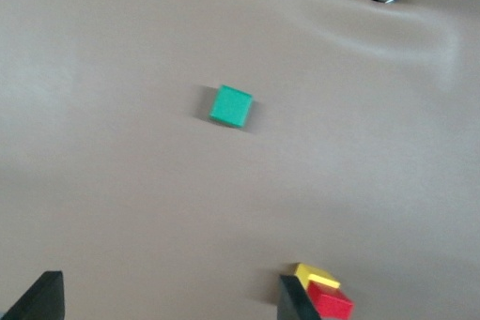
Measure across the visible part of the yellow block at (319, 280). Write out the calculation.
Physical span: about 6.9 cm
Edge pixels: (294, 272), (338, 287)
Span in pixels = sqrt((338 - 294)^2 + (287 - 272)^2) = 46 px
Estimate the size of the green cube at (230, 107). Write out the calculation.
Physical span: about 5.0 cm
Edge pixels: (225, 123), (237, 90)
Span in pixels = sqrt((237 - 225)^2 + (123 - 90)^2) = 35 px
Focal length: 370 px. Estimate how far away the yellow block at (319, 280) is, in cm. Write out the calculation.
Distance from the camera = focal length * physical span / span in pixels = 370 * 6.9 / 46 = 55.5 cm
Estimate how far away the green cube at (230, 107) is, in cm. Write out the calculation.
Distance from the camera = focal length * physical span / span in pixels = 370 * 5.0 / 35 = 52.9 cm
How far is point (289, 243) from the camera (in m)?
0.59
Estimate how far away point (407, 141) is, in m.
0.59
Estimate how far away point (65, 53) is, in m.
0.56
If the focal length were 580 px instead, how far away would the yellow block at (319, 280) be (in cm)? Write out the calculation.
Distance from the camera = focal length * physical span / span in pixels = 580 * 6.9 / 46 = 87.0 cm
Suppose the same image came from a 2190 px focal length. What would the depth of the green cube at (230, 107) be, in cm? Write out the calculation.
Distance from the camera = focal length * physical span / span in pixels = 2190 * 5.0 / 35 = 312.9 cm
